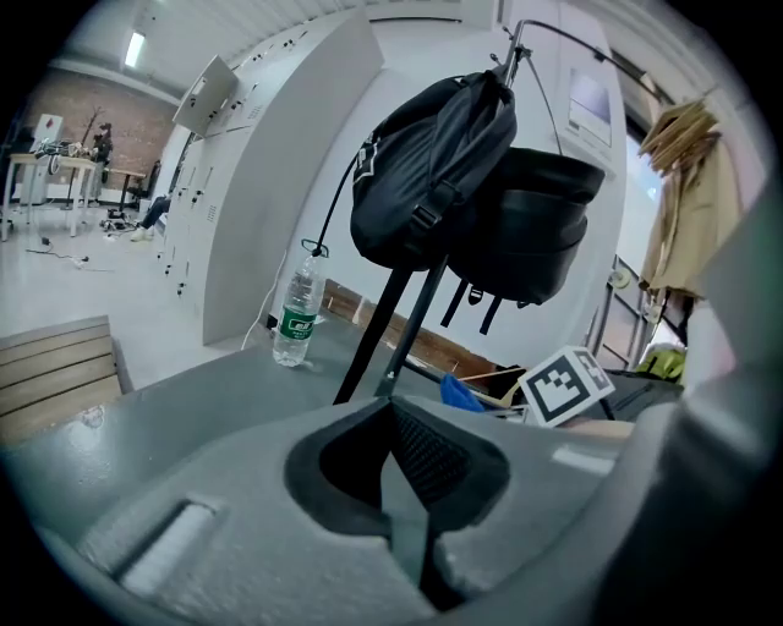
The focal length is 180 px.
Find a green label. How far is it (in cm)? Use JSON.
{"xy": [297, 320], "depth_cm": 40.9}
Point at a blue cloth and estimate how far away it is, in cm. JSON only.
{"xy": [460, 395], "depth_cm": 27.2}
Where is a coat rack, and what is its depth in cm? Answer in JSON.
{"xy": [419, 320], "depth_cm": 30.6}
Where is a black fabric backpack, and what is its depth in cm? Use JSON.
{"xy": [428, 170], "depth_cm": 21.2}
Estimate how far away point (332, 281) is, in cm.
89.4
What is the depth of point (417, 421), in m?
0.080
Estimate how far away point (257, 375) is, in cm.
36.9
